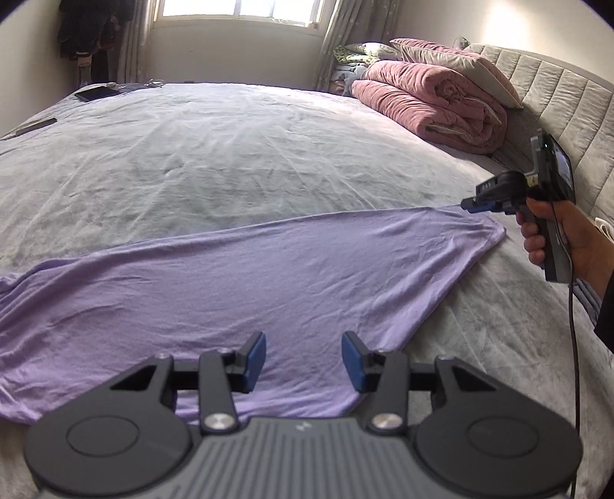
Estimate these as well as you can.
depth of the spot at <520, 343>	23.4 centimetres
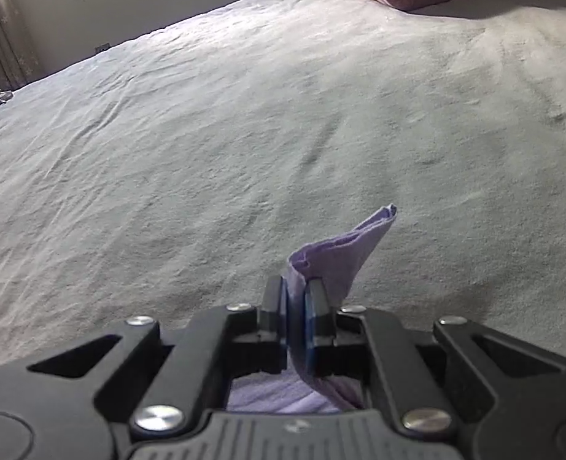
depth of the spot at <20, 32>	196.5 centimetres
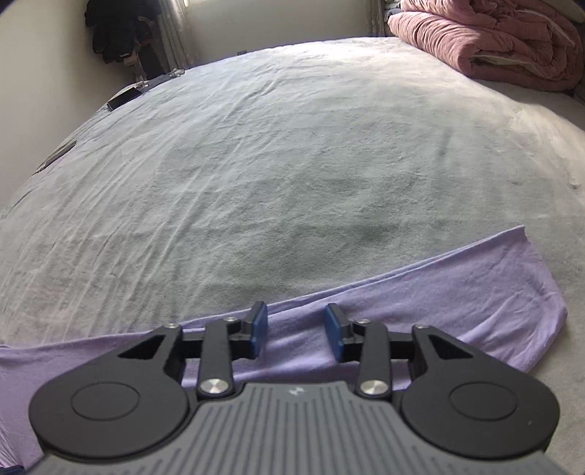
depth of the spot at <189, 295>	19.5 centimetres
